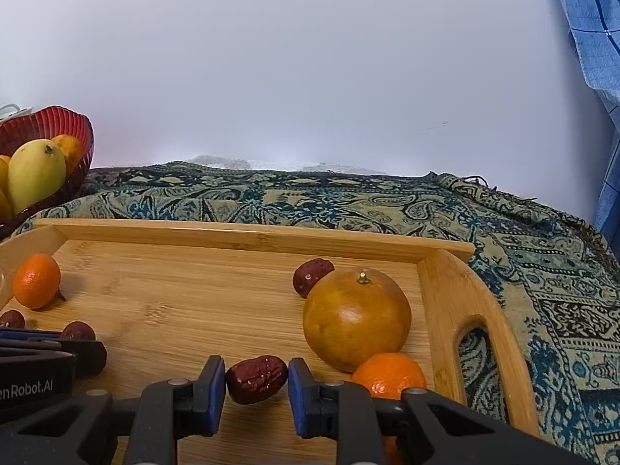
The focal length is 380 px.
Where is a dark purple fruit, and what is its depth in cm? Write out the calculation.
Position in the image: (304, 272)
Edge pixels: (294, 289), (325, 259)
Span in the image = √((325 − 294)² + (289 − 259)²) = 43 px
Real span ≈ 2.7 cm
Depth = focal length × real span / span in the image = 380 × 2.7 / 43 = 23.9 cm
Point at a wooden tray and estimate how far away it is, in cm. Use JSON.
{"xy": [170, 294], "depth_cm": 24.6}
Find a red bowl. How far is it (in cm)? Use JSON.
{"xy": [52, 121], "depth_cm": 46.0}
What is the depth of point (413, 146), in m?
0.492
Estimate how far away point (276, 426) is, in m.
0.165
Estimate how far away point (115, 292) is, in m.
0.252
